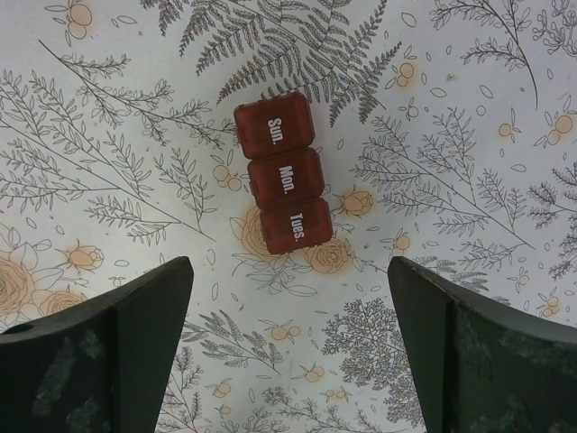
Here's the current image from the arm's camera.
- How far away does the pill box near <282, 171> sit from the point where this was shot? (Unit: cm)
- Approximately 19.2 centimetres.
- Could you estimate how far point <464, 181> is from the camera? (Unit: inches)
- It's about 9.2 inches away.
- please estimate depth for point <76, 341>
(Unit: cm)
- Maybe 7.2 centimetres.
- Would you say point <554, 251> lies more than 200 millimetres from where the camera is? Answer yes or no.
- Yes.
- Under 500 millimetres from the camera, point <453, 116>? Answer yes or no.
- Yes.
